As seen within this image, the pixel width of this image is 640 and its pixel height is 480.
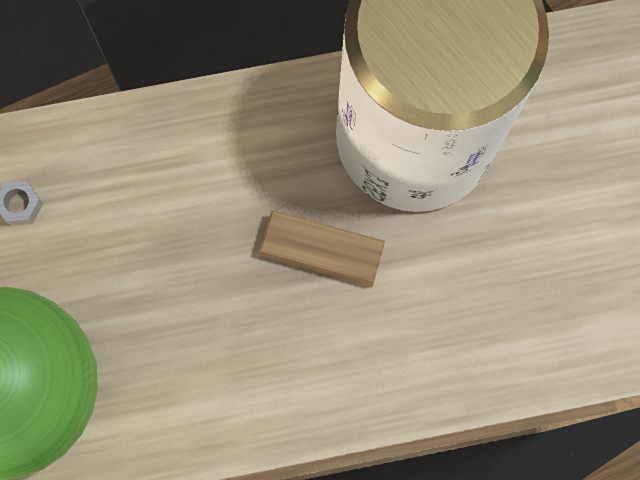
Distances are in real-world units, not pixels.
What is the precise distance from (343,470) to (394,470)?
0.165ft

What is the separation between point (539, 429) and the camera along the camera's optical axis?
1056mm

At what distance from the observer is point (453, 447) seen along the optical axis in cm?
109.4

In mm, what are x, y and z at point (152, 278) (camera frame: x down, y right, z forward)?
(16, -68, 490)

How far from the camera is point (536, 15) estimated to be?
15.16 inches

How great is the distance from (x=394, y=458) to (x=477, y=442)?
0.077 m

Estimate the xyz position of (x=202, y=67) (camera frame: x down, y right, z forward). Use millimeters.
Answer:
(-131, -89, 913)

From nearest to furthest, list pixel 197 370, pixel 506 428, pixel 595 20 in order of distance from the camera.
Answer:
pixel 197 370 → pixel 595 20 → pixel 506 428

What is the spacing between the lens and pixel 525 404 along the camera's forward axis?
48.1cm

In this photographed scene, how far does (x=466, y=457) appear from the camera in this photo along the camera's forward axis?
1.109 metres

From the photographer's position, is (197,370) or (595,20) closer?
(197,370)

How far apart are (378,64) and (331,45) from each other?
67.0 cm

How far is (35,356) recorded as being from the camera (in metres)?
0.422

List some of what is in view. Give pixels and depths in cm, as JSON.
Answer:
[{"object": "nut", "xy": [28, 212], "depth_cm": 48.6}]

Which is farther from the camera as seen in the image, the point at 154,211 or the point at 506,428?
the point at 506,428

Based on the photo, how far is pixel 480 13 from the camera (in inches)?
15.15

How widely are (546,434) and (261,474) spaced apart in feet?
1.365

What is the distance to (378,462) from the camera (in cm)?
109.1
